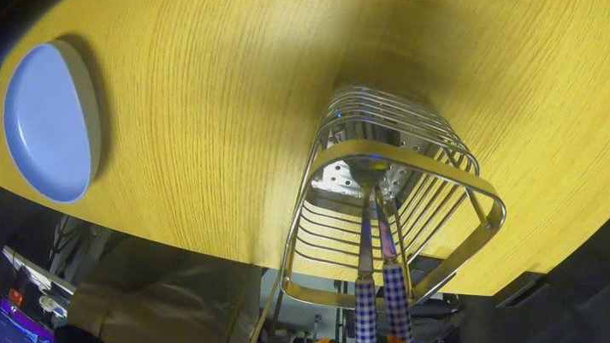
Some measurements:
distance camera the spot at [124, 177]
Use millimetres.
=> about 238 mm
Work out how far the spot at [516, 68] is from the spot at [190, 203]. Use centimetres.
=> about 29 cm
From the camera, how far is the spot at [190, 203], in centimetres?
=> about 25 cm
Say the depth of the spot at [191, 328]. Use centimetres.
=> about 36 cm
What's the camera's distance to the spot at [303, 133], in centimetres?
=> about 19 cm
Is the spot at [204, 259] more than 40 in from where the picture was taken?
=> no
